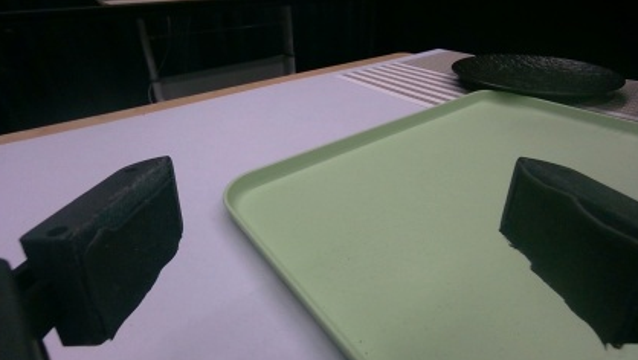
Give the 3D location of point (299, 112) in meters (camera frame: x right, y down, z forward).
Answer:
(-0.024, -0.087, 0.424)

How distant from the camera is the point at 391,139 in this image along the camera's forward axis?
0.34m

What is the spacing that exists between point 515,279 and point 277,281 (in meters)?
0.14

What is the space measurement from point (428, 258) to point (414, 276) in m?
0.02

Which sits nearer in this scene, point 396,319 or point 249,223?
point 396,319

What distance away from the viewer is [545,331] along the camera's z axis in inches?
6.25

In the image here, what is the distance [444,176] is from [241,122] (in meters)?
0.24

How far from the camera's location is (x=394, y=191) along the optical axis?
0.861 ft

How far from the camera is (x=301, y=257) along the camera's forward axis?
0.21 metres

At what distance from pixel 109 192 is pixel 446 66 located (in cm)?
61.9

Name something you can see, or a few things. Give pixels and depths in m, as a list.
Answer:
- tray (423, 197): 0.255 m

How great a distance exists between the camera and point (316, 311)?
16.1cm

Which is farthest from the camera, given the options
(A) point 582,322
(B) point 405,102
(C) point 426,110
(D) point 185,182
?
(B) point 405,102

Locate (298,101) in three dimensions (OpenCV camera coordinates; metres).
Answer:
(-0.029, -0.108, 0.458)

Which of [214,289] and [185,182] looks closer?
[214,289]

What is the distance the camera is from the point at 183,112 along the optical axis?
0.44m

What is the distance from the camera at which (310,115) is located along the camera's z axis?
16.28 inches

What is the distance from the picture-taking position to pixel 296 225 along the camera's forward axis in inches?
9.10
